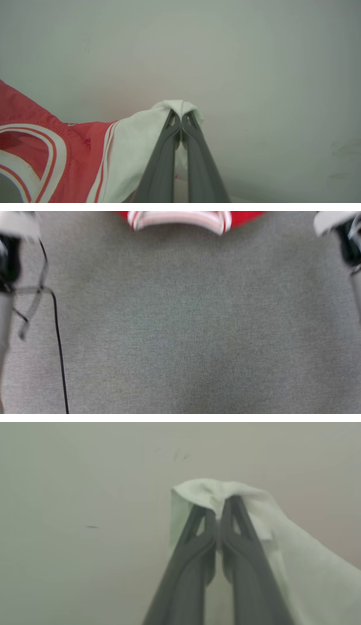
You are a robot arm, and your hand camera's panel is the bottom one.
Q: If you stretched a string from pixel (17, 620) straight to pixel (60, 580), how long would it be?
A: 8.4 centimetres
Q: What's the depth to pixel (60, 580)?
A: 42.5 centimetres
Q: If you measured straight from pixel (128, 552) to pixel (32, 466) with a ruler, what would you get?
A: 15.8 centimetres
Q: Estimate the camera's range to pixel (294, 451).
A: 37.2 centimetres
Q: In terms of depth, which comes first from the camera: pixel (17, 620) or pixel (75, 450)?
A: pixel (75, 450)
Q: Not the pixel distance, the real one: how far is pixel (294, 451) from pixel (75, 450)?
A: 28.5 centimetres
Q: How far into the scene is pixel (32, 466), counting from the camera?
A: 36.5 centimetres
